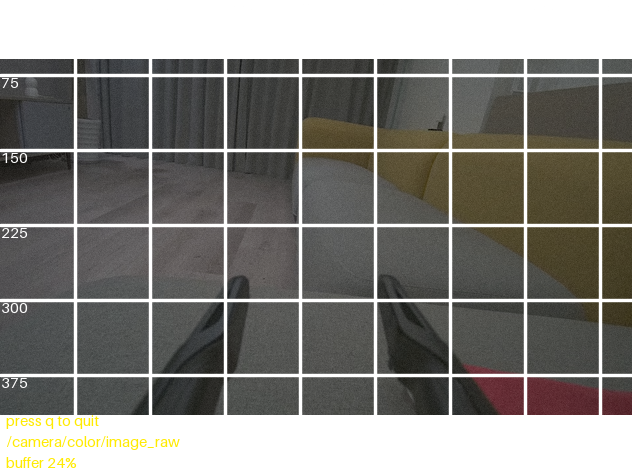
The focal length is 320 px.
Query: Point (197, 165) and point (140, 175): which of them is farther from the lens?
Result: Point (197, 165).
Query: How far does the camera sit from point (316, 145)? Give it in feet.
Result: About 9.1 feet.
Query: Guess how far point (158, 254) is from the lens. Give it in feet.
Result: About 4.2 feet.
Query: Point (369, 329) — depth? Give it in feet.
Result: About 1.1 feet.
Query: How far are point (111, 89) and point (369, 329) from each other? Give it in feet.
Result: About 12.8 feet.
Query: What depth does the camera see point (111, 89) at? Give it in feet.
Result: About 10.6 feet.
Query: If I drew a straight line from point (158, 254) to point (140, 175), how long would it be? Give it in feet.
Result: About 5.4 feet.
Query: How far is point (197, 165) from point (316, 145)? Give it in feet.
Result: About 4.8 feet.
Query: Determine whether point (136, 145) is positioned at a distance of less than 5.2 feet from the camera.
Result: No.
